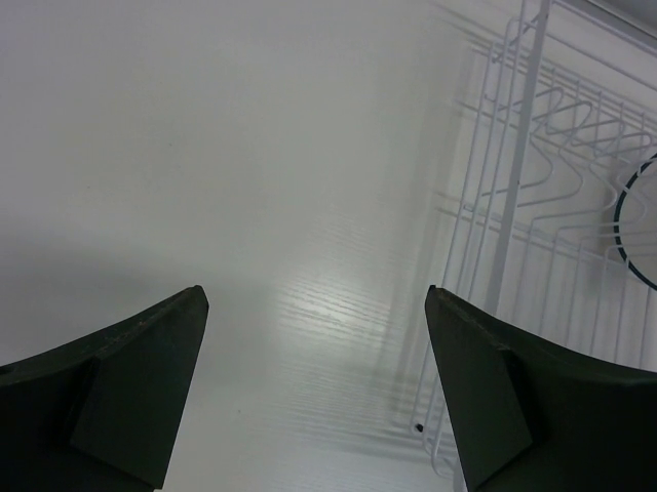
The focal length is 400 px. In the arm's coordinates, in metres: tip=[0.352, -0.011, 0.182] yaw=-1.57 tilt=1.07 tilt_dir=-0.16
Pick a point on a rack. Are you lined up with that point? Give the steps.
Rack: pixel (559, 142)
Spot straight below the gripper: (260, 308)
Gap right in the image ≈ 0.304 m
Gap up in the image ≈ 0.170 m
Image right, in the arm's axes = (cos(yaw), sin(yaw)) = (cos(-1.57), sin(-1.57)) = (0.001, -1.000)
Image up, in the arm's axes = (-sin(yaw), cos(yaw)) = (1.000, 0.001)
Move = gap right * image right + gap up * image up = 0.304 * (0.001, -1.000) + 0.170 * (1.000, 0.001) = (0.170, -0.304) m
New position = tip + move = (0.352, -0.011) + (0.170, -0.304) = (0.522, -0.315) m
Length of the move = sqrt(0.170^2 + (-0.304)^2) = 0.348 m
Lined up (within 0.02 m)? 0.348 >= 0.02, so no
